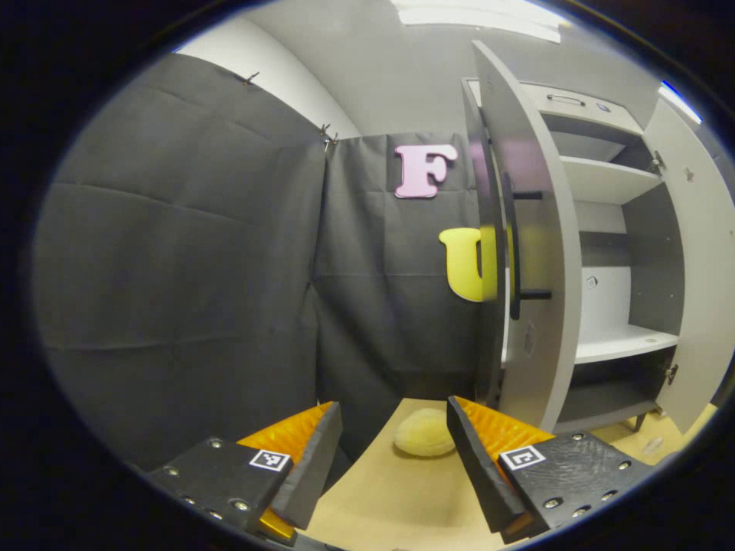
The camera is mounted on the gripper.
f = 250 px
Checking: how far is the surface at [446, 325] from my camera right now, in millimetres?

884 millimeters.

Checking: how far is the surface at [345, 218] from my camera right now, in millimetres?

1064 millimeters.

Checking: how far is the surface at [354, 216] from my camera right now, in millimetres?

1057 millimeters.

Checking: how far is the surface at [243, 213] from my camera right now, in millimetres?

718 millimeters.

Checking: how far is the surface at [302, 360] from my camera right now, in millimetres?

910 millimeters.

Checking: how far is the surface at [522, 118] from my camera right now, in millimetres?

160 millimeters.

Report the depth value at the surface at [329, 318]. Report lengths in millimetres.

1006 millimeters.

